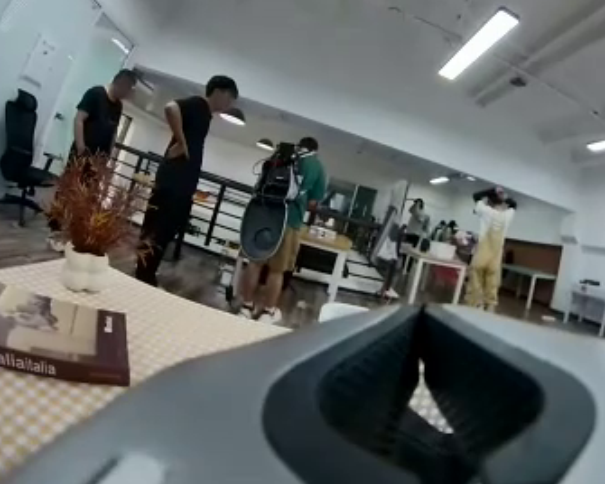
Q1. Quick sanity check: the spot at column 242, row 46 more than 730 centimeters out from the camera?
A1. No

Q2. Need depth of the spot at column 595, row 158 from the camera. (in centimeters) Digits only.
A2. 279.5

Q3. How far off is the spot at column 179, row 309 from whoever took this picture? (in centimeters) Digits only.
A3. 73.1

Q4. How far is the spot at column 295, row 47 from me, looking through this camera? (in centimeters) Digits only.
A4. 335.4

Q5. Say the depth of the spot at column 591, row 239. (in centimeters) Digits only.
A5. 307.2

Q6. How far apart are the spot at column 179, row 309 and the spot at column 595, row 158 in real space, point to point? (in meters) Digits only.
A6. 5.932

